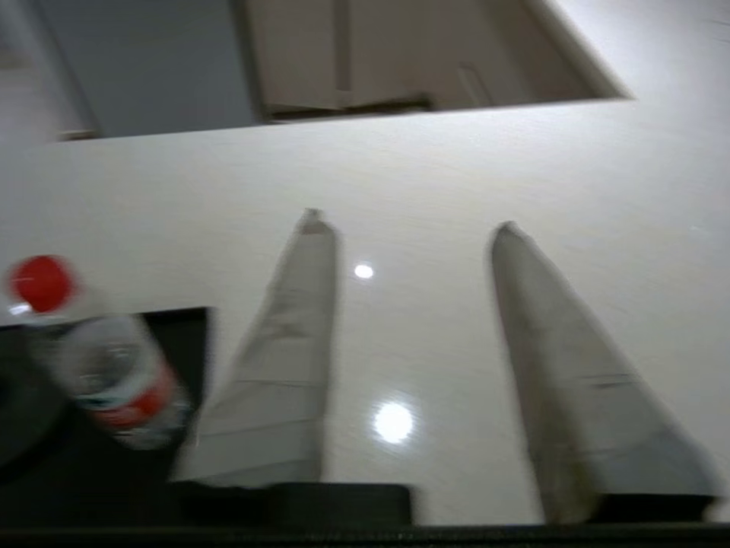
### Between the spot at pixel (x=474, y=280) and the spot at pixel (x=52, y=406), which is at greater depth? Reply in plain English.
The spot at pixel (x=474, y=280) is the more distant one.

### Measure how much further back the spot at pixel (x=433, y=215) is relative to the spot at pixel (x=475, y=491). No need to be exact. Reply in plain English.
0.19 metres.

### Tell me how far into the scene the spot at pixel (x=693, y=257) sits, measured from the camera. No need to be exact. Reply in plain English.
Looks like 0.55 metres.

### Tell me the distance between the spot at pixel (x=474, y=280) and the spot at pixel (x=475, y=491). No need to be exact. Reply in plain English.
~0.22 metres

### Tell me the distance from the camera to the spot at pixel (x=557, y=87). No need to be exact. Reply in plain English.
About 1.04 metres.

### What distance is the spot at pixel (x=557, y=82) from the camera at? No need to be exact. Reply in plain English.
Roughly 1.04 metres.

